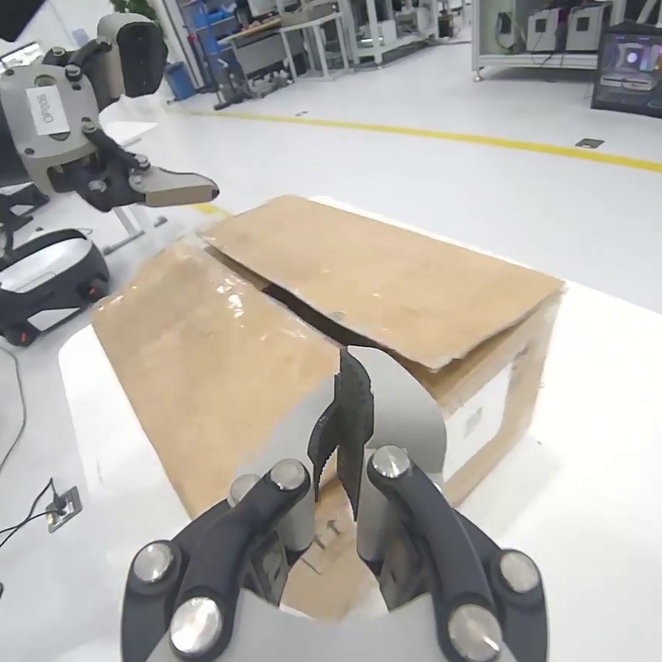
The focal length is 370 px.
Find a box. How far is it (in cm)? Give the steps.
Position in the image: (216, 342)
Edges: (110, 361), (548, 342)
Apparent span = √((548 − 110)² + (361 − 342)²) = 438 px
Actual span ≈ 31.2 cm
Distance from the camera = focal length × actual span / apparent span = 370 × 31.2 / 438 = 26.4 cm
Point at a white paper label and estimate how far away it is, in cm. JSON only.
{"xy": [471, 426], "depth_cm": 23.1}
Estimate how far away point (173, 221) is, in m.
2.456
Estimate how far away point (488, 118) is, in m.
2.323
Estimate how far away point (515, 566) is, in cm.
7.0
